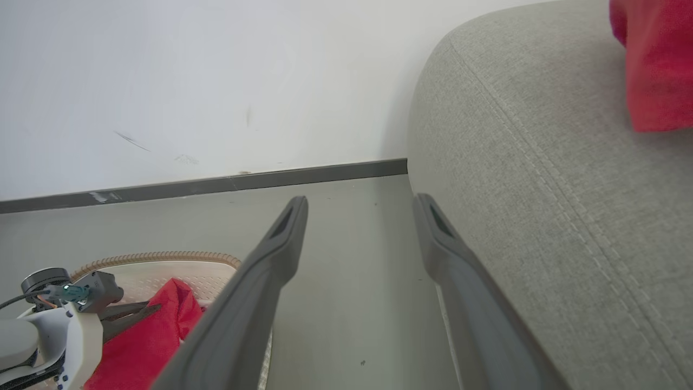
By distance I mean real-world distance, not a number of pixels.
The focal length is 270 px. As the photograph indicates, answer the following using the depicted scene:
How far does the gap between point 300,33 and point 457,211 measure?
1.080 ft

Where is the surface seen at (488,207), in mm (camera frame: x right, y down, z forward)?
(94, 10, 178)

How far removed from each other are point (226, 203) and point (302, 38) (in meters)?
0.39

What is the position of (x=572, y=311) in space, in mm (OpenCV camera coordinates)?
(102, 54, 118)

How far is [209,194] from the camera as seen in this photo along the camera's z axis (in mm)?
626

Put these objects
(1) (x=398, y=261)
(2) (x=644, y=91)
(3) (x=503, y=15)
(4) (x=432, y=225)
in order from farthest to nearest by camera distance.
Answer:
1. (1) (x=398, y=261)
2. (3) (x=503, y=15)
3. (2) (x=644, y=91)
4. (4) (x=432, y=225)

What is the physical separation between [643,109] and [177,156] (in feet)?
2.12

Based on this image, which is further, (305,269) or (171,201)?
(171,201)

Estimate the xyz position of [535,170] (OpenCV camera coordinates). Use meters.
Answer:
(0.108, -0.013, 0.152)

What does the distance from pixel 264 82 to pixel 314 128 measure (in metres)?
0.12

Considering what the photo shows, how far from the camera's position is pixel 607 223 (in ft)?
0.39

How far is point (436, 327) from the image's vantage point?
390mm

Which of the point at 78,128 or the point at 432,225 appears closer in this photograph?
the point at 432,225

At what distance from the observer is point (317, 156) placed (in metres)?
0.56

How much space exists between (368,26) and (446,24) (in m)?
0.11

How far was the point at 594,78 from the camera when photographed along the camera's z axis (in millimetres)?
160

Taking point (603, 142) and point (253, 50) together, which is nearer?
point (603, 142)

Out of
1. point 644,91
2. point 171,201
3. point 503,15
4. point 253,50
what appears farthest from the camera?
point 171,201

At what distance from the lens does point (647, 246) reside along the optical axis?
105mm

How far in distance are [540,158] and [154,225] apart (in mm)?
695

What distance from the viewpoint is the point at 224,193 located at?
62.0cm

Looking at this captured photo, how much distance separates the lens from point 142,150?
0.53 m

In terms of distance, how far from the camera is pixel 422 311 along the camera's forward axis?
409 millimetres
